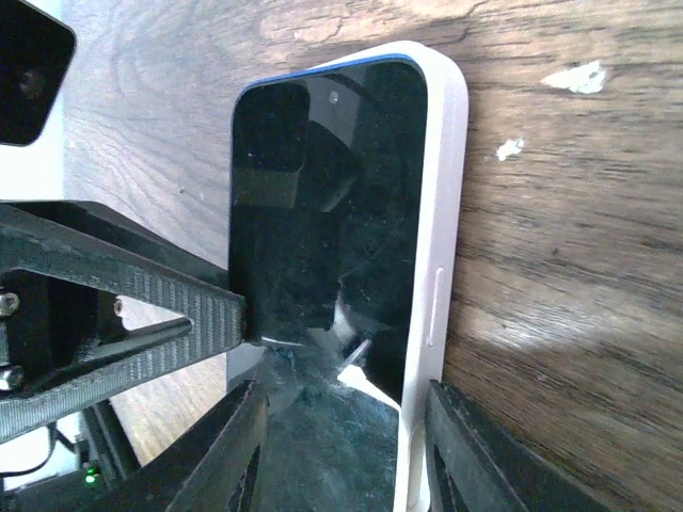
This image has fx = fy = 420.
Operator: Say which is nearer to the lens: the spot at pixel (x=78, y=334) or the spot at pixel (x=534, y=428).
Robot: It looks like the spot at pixel (x=534, y=428) is nearer.
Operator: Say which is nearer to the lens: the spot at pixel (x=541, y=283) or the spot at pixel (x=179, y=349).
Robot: It looks like the spot at pixel (x=541, y=283) is nearer.
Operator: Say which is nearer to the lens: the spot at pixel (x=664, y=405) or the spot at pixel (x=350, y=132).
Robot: It looks like the spot at pixel (x=664, y=405) is nearer.
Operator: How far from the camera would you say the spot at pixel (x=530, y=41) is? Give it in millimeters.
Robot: About 82 mm from the camera.
